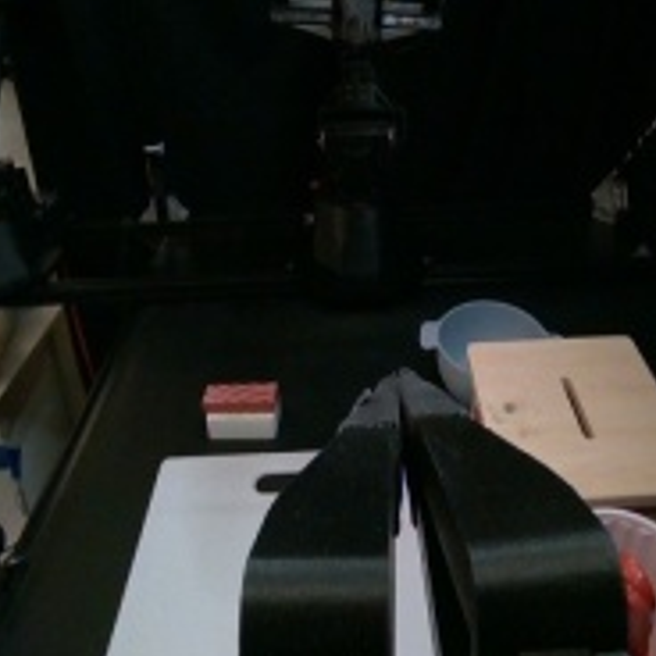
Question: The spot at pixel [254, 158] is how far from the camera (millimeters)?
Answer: 889 millimeters

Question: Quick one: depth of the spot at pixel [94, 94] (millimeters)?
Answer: 846 millimeters

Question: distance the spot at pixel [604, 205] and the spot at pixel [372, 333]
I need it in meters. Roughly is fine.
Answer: 0.47 meters

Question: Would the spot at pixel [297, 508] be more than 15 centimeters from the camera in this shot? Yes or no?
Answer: no

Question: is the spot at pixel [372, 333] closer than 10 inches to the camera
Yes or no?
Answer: no

